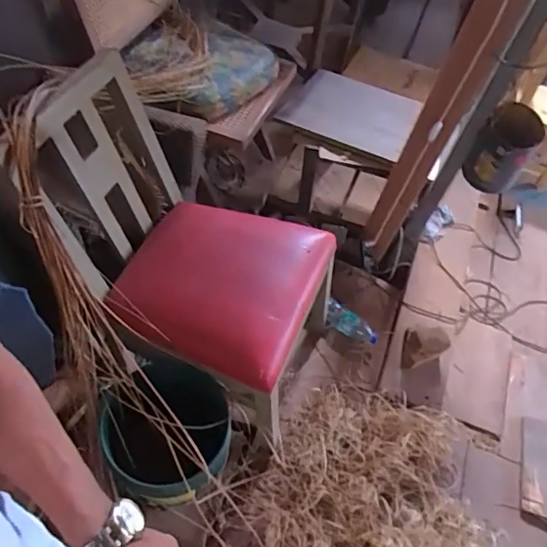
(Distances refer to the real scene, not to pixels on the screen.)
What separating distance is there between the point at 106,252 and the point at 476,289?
129.9 cm

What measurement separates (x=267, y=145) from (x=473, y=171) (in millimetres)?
917

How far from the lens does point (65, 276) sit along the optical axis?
3.542 ft

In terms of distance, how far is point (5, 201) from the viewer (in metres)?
1.30

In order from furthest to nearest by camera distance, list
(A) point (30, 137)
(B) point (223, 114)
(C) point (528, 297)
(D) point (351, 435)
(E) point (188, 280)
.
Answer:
(C) point (528, 297) > (B) point (223, 114) > (D) point (351, 435) > (E) point (188, 280) > (A) point (30, 137)

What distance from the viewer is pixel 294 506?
4.386 feet

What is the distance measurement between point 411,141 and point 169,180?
74.4cm

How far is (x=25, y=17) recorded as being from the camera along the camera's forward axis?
5.040 feet

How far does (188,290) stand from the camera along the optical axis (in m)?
1.26

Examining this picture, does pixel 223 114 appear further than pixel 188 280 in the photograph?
Yes

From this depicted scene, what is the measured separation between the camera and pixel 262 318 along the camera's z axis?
118.0cm

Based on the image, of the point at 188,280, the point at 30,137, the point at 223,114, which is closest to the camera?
the point at 30,137

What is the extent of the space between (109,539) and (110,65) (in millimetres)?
1000

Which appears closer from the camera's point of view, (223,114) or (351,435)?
(351,435)

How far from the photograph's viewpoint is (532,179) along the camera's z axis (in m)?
2.17

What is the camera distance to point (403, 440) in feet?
4.65

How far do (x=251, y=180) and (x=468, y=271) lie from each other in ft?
3.17

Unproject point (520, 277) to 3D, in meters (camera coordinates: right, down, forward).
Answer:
(0.922, 0.016, 1.913)

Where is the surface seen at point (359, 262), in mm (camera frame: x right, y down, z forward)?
(313, -39, 1857)

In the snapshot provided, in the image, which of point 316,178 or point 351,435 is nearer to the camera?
point 351,435

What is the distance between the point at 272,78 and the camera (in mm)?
1677

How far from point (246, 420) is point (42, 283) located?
26.81 inches

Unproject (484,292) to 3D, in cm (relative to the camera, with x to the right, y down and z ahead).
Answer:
(76.8, 7.1, 186.4)
